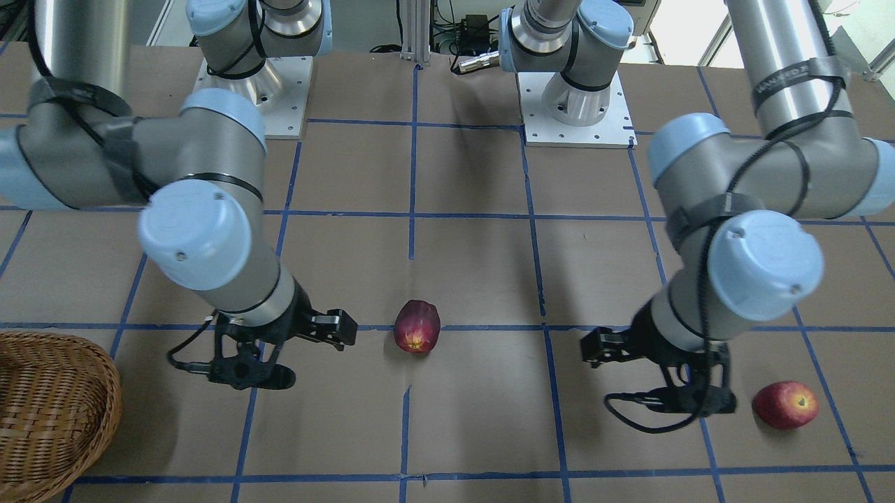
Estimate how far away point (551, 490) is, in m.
0.735
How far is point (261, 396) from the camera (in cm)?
77.8
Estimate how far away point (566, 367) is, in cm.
83.1
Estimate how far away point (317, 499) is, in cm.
71.5
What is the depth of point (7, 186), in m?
0.413
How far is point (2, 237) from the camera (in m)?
0.902
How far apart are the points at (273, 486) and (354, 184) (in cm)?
56.4
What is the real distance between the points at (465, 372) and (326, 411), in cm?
23.3
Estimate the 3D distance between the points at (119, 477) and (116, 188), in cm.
51.8
